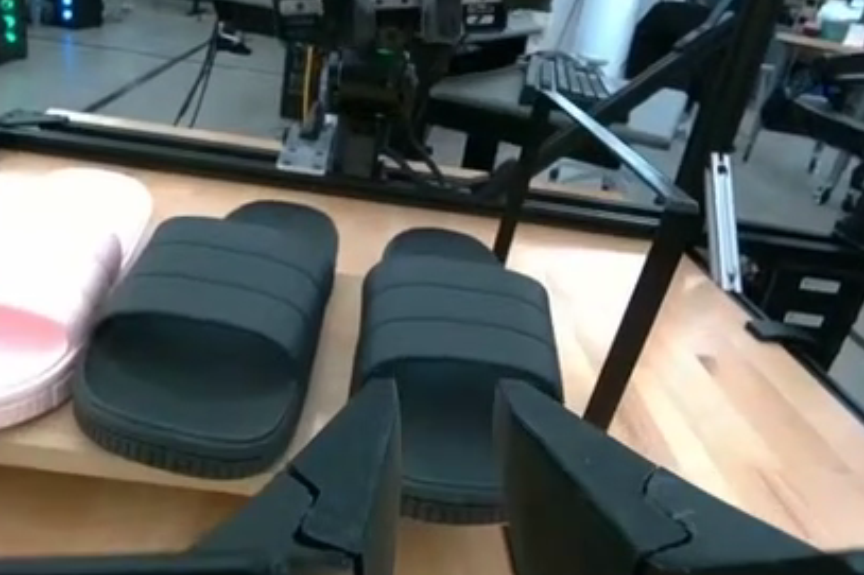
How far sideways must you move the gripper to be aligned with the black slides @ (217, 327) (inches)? Maybe 3.0in to the left.
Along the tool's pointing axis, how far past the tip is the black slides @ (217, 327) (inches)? 6.1in ahead.
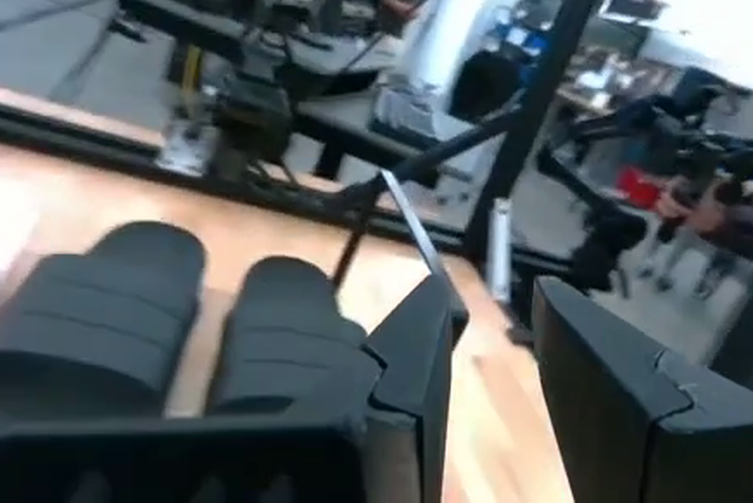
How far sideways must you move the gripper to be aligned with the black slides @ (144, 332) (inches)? Maybe 6.5in to the left.
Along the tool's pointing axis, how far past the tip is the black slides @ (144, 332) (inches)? 5.8in ahead.
